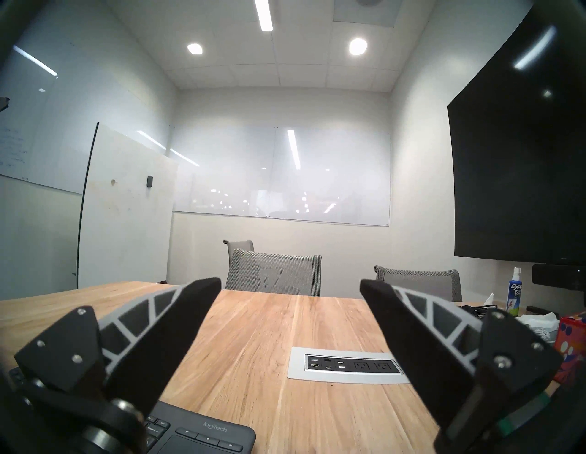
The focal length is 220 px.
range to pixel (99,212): 1.72m.
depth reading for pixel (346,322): 0.66m.
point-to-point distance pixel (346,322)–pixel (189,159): 3.06m.
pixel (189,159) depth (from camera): 3.00m.
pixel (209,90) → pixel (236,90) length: 0.41m.
